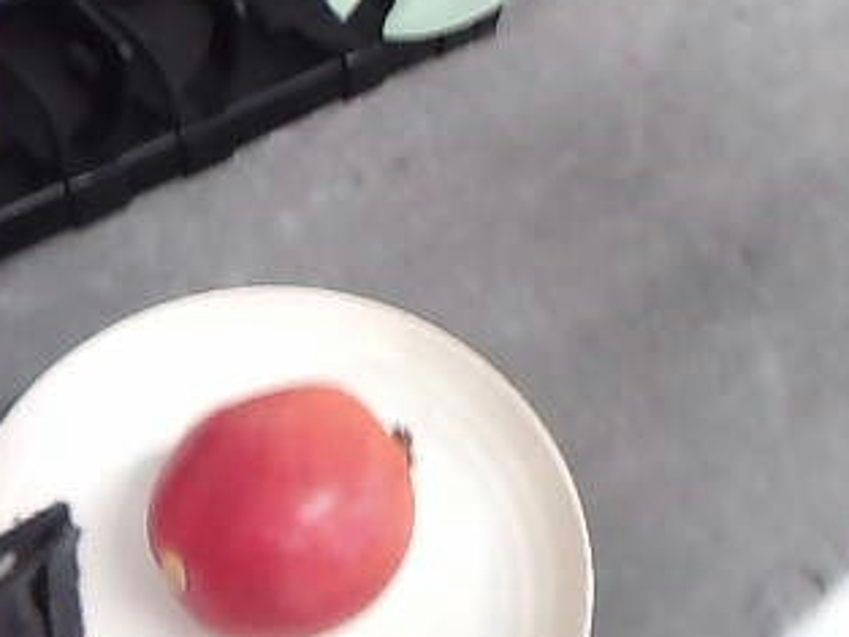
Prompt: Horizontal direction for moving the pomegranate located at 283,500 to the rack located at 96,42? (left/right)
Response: Left.

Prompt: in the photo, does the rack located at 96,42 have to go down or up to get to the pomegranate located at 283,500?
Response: Down.

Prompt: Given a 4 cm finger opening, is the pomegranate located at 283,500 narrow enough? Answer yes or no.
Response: No.

